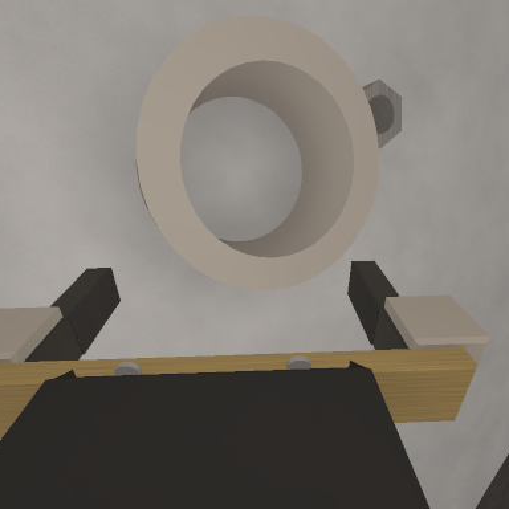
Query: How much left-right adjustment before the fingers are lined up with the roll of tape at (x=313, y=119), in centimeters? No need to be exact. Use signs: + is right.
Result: 4
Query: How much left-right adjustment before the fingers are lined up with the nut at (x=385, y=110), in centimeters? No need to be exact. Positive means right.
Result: 9
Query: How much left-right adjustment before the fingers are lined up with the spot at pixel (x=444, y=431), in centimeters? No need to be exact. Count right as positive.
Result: 18
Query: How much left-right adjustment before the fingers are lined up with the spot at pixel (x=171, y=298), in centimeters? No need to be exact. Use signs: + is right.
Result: -4
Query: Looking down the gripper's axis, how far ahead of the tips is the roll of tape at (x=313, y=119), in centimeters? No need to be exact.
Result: 7
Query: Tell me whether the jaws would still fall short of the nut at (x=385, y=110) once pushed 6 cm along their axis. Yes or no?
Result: Yes.
